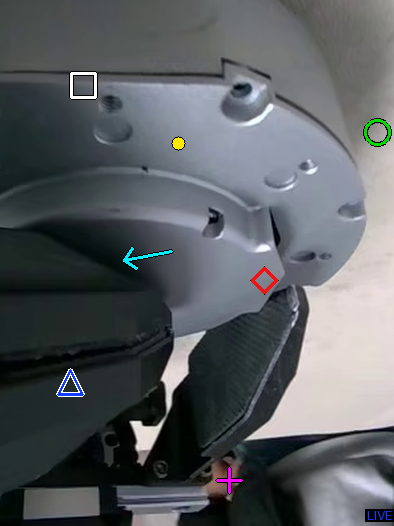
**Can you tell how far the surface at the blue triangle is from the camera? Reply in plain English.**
The camera sees the surface at the blue triangle at a depth of 6.3 cm.

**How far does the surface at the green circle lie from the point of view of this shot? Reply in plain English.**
Looking through the camera, the surface at the green circle is about 13.0 cm away.

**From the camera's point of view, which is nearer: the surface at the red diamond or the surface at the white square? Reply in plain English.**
Checking the surface at the red diamond against the surface at the white square, the one with less depth is the surface at the white square.

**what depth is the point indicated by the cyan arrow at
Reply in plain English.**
Along the camera's viewing axis, the point indicated by the cyan arrow is 8.8 cm out.

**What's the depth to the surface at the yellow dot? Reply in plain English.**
The distance from the camera to the surface at the yellow dot is 7.3 cm.

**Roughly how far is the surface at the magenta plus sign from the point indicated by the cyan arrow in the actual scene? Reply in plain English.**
The actual distance between the surface at the magenta plus sign and the point indicated by the cyan arrow is close to 89.4 cm.

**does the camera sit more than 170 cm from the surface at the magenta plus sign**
No.

